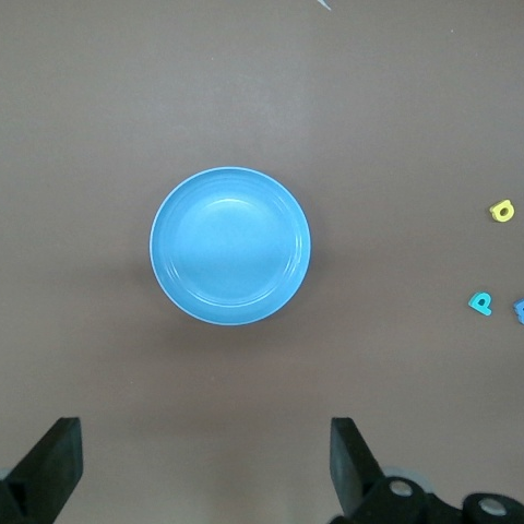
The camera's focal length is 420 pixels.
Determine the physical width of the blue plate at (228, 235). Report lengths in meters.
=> 0.196 meters.
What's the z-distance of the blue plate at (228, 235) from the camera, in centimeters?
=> 53.5 centimeters.
